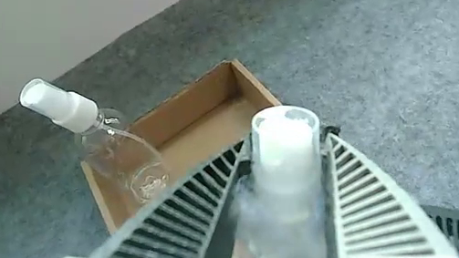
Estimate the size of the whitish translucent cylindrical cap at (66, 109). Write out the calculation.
Real size ≈ 4.6 cm
Edges: (23, 89), (95, 122)
Size in pixels = √((95 − 23)² + (122 − 89)²) = 79 px
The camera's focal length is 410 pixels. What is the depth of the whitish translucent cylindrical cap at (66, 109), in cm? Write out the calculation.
Depth = focal length × real size / size in pixels = 410 × 4.6 / 79 = 23.9 cm
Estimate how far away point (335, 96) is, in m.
0.370
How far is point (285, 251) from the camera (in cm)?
12.4
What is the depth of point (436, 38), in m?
0.387
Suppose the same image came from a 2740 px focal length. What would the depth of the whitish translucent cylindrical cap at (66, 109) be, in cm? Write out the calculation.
Depth = focal length × real size / size in pixels = 2740 × 4.6 / 79 = 159.5 cm
